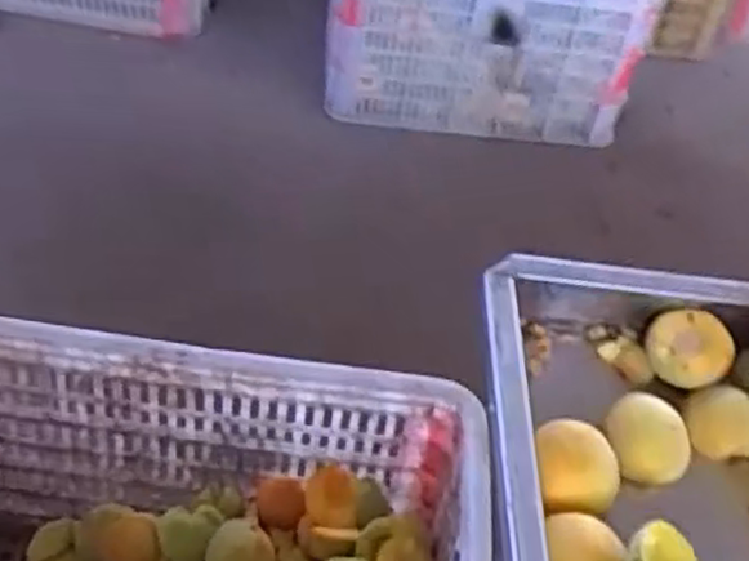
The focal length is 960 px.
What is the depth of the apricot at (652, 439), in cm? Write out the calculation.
Endpoints: (647, 392), (647, 488)
Physical size ≈ 6.6 cm
Apparent size = 488 - 392 = 96 px
Distance from the camera = focal length × physical size / apparent size = 960 × 6.6 / 96 = 66.0 cm
